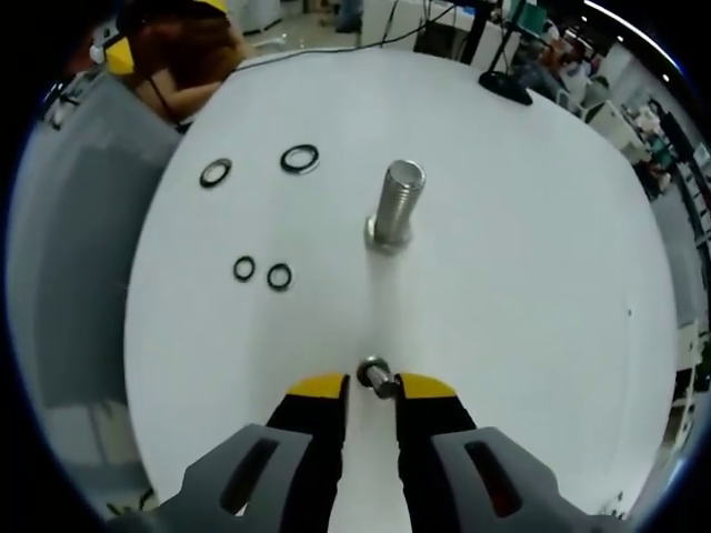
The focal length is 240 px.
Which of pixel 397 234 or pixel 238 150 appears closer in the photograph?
pixel 397 234

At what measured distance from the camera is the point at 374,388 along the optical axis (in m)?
0.12

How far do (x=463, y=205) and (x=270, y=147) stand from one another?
0.594ft

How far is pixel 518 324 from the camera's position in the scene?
5.89 inches

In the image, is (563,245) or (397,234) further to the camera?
(563,245)

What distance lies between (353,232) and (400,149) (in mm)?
97

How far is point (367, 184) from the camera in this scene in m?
0.18

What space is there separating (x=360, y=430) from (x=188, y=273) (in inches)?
6.62

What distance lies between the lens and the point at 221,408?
12.0 cm

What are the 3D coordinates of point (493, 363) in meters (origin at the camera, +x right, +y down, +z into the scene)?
(0.093, 0.066, 0.140)

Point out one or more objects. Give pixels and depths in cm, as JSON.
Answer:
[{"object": "small bolt", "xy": [377, 378], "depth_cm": 12.2}]

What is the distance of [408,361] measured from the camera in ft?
0.46

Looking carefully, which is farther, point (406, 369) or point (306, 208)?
point (306, 208)

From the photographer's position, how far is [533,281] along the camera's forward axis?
0.529ft

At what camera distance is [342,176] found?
178 millimetres

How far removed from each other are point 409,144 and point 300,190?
109mm

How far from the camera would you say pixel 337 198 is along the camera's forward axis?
17.1 centimetres

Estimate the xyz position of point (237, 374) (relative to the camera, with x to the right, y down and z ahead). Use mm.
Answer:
(-83, 68, 129)
